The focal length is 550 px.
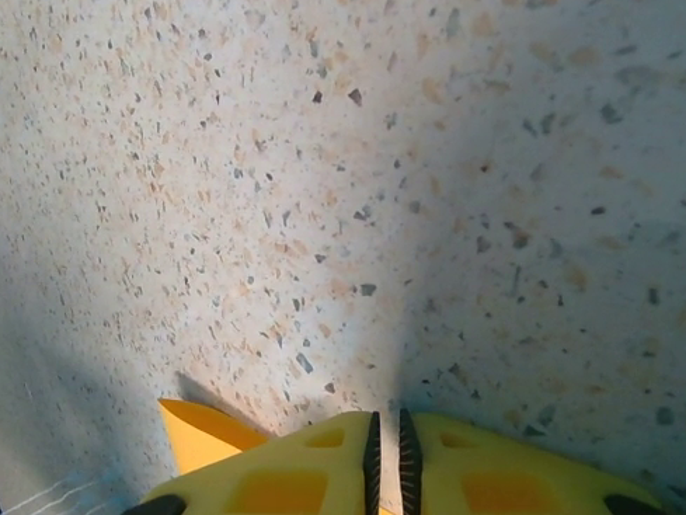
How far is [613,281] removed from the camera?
0.201 ft

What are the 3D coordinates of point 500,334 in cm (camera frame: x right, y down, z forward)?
(2.2, 1.1, 7.5)

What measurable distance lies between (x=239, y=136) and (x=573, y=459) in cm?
7.9

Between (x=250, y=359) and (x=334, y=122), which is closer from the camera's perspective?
(x=334, y=122)

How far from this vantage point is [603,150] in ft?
0.19

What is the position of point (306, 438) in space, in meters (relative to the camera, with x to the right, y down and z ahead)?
(-0.005, 0.026, 0.081)

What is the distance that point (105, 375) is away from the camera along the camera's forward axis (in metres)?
0.21

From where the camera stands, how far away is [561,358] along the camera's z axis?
6.9 centimetres

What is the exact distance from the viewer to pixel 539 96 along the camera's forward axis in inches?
2.41

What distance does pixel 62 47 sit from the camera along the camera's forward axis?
15.6cm

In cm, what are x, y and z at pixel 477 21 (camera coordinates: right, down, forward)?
(1.6, -2.9, 6.4)

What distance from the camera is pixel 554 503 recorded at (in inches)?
2.49

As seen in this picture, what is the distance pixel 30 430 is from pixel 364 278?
13.67 inches

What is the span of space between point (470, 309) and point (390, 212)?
0.02 m

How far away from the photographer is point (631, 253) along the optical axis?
59 millimetres

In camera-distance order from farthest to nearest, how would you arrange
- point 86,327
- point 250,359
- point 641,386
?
point 86,327 > point 250,359 > point 641,386

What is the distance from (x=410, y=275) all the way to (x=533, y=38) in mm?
39

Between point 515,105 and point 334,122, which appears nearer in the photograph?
point 515,105

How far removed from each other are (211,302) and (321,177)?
0.183 ft

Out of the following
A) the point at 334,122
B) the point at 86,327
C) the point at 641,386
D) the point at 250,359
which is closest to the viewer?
the point at 641,386

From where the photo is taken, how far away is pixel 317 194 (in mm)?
95

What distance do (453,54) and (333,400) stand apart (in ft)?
0.23
